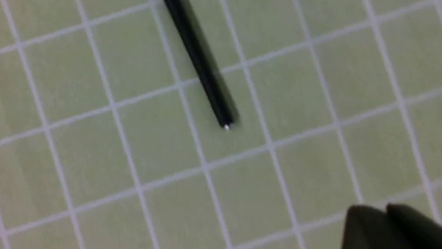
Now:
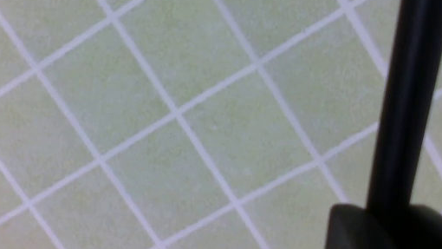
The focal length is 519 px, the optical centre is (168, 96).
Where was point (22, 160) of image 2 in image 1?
[118, 73]
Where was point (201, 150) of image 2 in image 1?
[255, 105]
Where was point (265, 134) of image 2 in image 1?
[305, 106]
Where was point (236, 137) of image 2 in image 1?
[284, 102]
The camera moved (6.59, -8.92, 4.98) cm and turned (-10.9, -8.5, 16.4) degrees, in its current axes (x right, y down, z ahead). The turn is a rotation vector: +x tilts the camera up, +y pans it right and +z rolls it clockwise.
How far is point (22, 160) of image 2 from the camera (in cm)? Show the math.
Match in image 1: (118, 73)
Lens distortion: small
Corrected for the turn = (118, 73) rotated by (10.9, 8.5, -16.4) degrees = (175, -22)
Shift in y = -22 - 160 = -182 px
Pixels from centre = -22 - 96 = -118 px
Depth = (focal length * move down - pixels from centre * move ahead) / shift = (519 * (-8.92) - (-118) * 4.98) / (-182) = (-4629.48 - (-587.64)) / (-182) = -4041.84 / (-182) = 22.2 cm
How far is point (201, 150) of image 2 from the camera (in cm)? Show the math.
Match in image 1: (255, 105)
Lens distortion: small
Corrected for the turn = (255, 105) rotated by (10.9, 8.5, -16.4) degrees = (323, -33)
Shift in y = -33 - 150 = -183 px
Pixels from centre = -33 - 96 = -129 px
Depth = (focal length * move down - pixels from centre * move ahead) / shift = (519 * (-8.92) - (-129) * 4.98) / (-183) = (-4629.48 - (-642.42)) / (-183) = -3987.06 / (-183) = 21.8 cm
